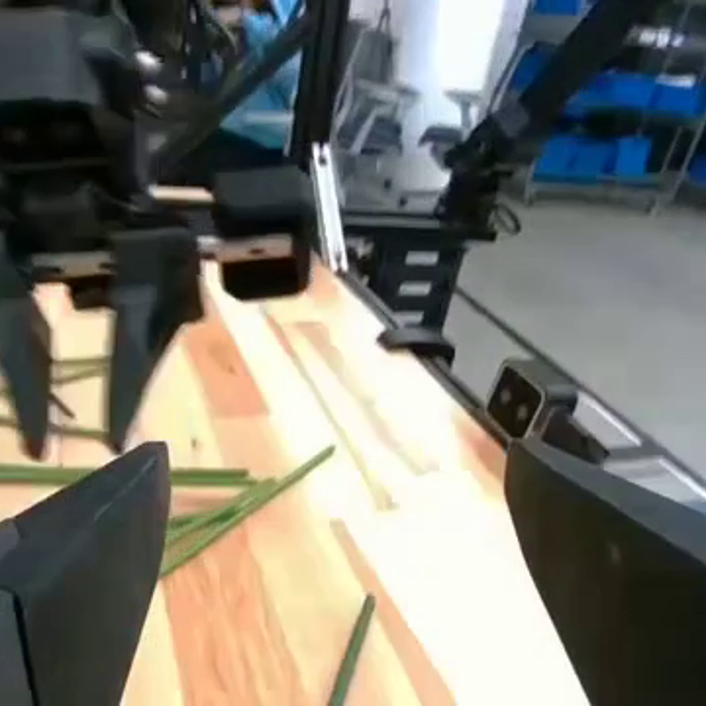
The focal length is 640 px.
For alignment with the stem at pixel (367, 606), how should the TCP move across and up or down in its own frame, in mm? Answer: To line the gripper up with the stem at pixel (367, 606) in its own frame, it should move 26 mm to the right and 148 mm down.
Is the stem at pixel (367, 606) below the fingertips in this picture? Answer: Yes.
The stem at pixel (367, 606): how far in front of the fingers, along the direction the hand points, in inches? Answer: Counting only the direction the gripper points, the stem at pixel (367, 606) is ahead of the jaw tips by 5.3 in.
